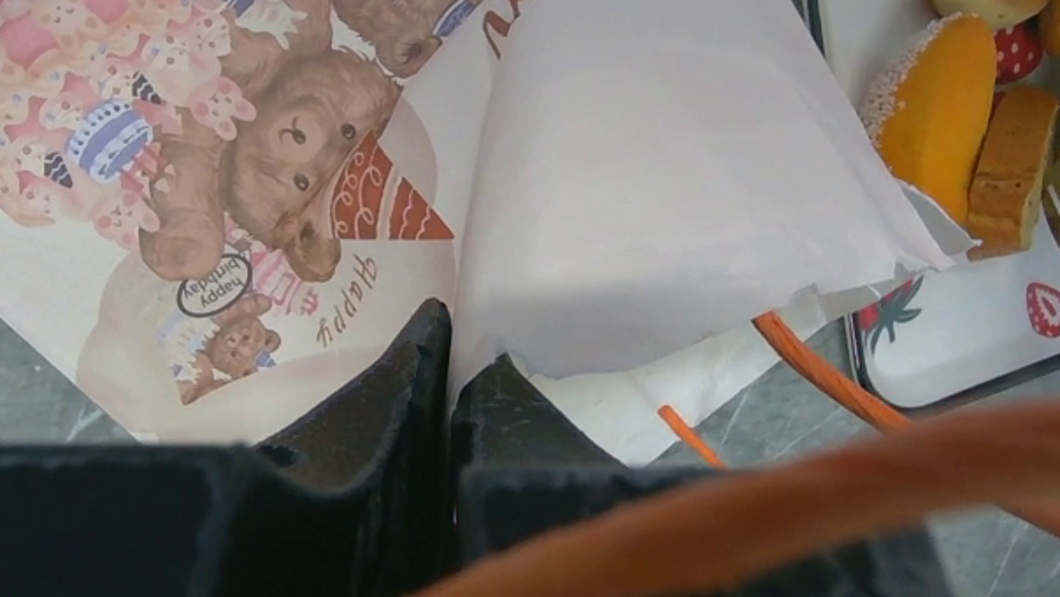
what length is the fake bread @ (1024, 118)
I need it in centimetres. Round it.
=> 9 cm
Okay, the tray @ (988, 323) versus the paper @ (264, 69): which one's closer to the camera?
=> the paper
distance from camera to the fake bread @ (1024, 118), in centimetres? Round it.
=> 38 cm
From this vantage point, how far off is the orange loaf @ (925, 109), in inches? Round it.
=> 14 in
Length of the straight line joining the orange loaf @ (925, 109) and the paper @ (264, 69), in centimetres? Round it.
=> 30 cm
